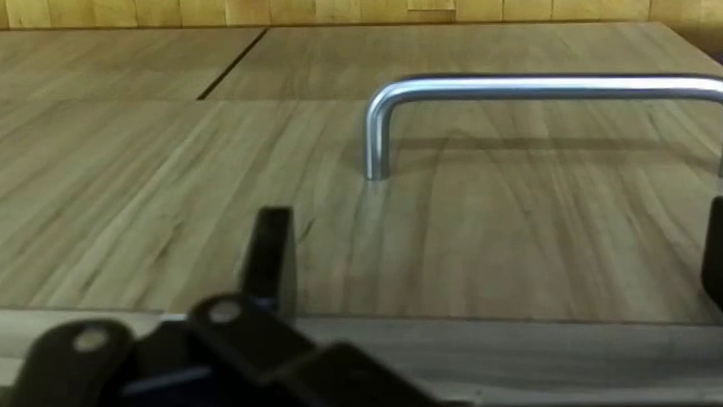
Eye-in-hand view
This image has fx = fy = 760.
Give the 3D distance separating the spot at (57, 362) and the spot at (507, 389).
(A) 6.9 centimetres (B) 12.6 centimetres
(B)
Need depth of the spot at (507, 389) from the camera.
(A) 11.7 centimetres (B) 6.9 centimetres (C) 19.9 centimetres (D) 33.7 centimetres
(C)
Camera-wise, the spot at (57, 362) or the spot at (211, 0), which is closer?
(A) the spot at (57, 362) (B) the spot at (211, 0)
(A)
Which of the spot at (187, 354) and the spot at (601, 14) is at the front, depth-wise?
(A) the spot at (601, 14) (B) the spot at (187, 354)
(B)
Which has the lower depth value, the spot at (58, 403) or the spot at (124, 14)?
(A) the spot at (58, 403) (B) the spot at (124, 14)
(A)
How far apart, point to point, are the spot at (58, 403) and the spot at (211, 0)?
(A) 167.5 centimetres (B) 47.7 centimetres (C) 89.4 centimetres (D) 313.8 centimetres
(C)
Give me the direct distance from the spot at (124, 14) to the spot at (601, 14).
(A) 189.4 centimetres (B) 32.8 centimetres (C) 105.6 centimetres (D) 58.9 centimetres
(D)
